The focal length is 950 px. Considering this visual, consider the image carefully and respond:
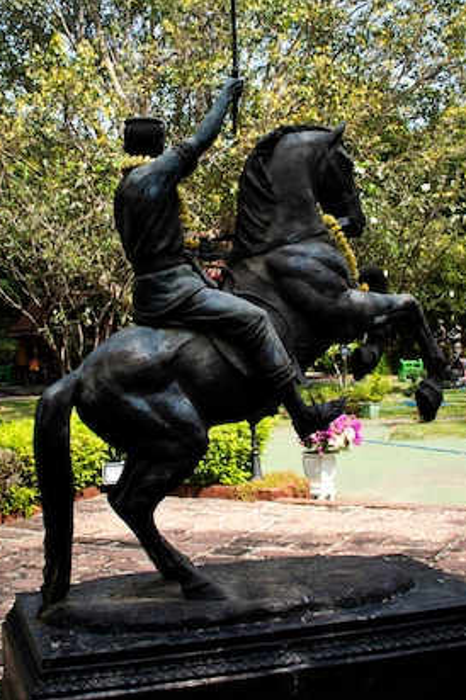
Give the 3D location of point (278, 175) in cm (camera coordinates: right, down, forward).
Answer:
(23, -90, 486)

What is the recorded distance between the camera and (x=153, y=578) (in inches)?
190

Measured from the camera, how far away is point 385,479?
1201 cm

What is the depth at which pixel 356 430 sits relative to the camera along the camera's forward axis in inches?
416

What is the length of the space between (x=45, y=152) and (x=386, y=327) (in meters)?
12.5

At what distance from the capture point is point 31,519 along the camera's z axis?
974 centimetres

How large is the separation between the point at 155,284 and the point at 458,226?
18.8 metres

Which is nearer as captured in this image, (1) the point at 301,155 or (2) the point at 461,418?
(1) the point at 301,155

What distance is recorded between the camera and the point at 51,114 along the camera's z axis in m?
15.1

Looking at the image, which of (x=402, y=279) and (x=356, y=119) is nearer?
(x=356, y=119)

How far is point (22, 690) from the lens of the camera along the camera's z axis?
155 inches

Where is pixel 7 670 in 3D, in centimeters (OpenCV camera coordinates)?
(-105, 149, 449)

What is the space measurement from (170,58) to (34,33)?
5126 millimetres

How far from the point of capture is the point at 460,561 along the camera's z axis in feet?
24.0

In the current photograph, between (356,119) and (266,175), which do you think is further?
(356,119)

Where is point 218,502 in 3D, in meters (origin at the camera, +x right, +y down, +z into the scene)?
(-0.16, 1.65, 10.41)

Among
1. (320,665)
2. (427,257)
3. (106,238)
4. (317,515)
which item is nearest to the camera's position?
(320,665)

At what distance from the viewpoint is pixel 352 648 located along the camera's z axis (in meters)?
4.25

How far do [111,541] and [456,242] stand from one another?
53.8ft

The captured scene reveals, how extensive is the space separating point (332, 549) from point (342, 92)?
10195 millimetres

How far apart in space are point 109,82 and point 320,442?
10.1 metres

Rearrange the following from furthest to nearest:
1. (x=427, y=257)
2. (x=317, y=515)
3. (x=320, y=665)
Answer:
(x=427, y=257), (x=317, y=515), (x=320, y=665)

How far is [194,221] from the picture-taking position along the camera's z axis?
4732 mm
